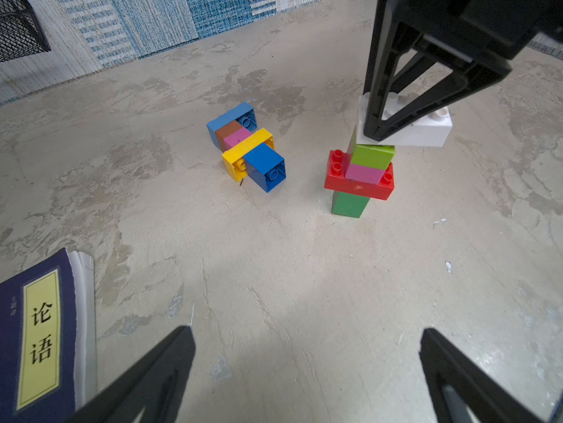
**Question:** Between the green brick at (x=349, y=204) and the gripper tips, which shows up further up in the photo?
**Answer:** In the photo, the green brick at (x=349, y=204) appears further up.

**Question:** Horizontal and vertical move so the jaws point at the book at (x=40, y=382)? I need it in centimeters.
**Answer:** 19.5 centimeters to the left and 9.7 centimeters down in the gripper's frame.

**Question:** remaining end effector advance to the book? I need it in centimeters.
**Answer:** That'd be 3.6 centimeters.

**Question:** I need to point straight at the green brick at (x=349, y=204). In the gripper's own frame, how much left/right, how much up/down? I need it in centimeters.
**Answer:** Aligning the claw with the green brick at (x=349, y=204) in the gripper frame takes 4.1 centimeters to the right and 2.2 centimeters down.

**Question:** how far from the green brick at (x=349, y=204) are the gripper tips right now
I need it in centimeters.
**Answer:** The fingertips are 16.1 centimeters from the green brick at (x=349, y=204).

